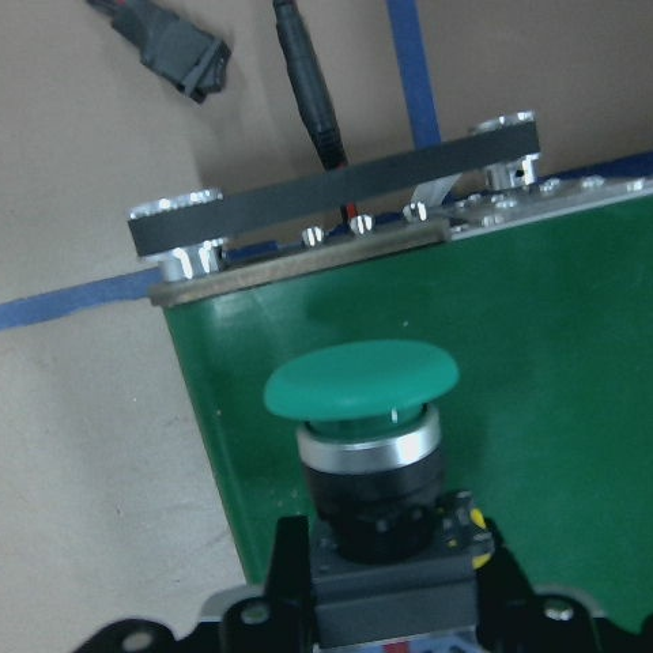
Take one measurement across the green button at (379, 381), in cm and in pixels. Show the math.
Actual span: about 4.1 cm
Edge pixels: (265, 401), (456, 368)
Span in pixels = sqrt((456 - 265)^2 + (401 - 368)^2) = 194 px
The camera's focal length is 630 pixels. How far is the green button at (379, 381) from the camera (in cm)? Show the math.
Depth = focal length * actual span / span in pixels = 630 * 4.1 / 194 = 13.3 cm
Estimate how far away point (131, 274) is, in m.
0.231
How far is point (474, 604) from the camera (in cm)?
11.5
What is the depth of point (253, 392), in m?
0.170
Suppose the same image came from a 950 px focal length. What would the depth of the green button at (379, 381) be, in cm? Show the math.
Depth = focal length * actual span / span in pixels = 950 * 4.1 / 194 = 20.1 cm
